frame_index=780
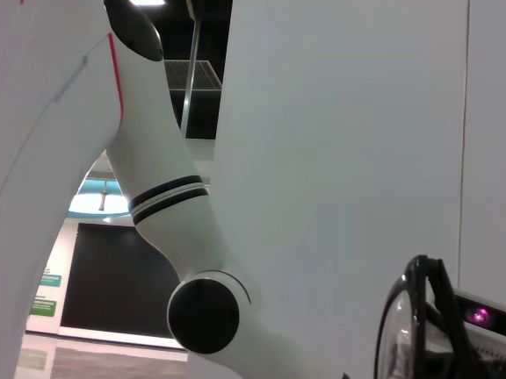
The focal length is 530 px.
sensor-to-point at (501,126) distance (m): 0.760
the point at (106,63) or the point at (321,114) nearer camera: point at (106,63)
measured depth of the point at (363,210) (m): 0.777
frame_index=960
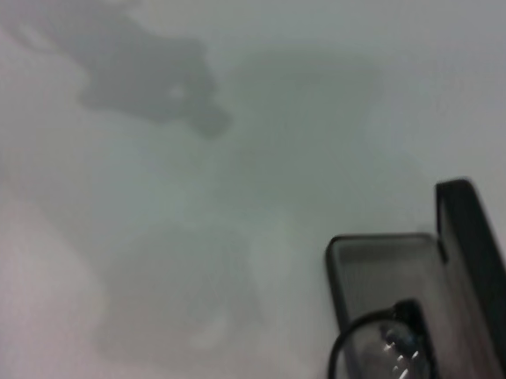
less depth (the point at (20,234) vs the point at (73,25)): point at (20,234)
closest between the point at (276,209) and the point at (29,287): point at (29,287)
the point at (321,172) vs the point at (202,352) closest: point at (202,352)
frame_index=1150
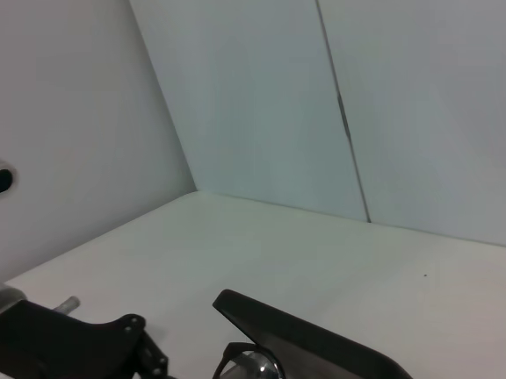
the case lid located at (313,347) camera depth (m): 0.323
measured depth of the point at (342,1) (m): 0.534
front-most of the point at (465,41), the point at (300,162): point at (465,41)
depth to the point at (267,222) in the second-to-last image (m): 0.313
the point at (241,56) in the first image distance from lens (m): 0.865
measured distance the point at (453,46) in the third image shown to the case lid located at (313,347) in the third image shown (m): 0.290
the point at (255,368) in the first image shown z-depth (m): 0.421
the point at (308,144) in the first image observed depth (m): 0.813
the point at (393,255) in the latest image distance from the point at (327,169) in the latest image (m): 0.145
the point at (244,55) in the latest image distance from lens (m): 0.691
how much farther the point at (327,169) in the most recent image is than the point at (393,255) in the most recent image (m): 0.098
